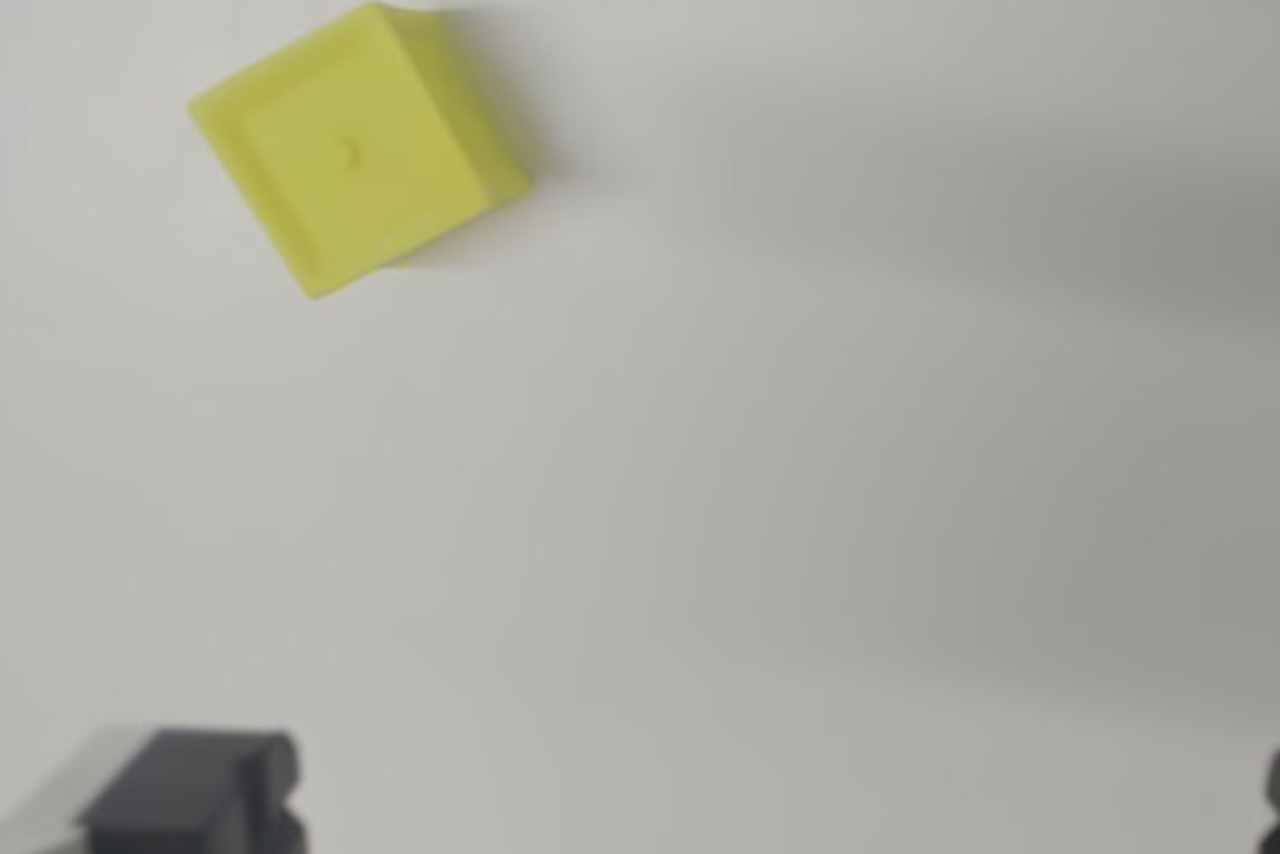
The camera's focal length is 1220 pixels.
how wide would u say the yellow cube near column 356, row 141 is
6.6 centimetres
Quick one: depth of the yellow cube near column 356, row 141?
30.5 centimetres, roughly.
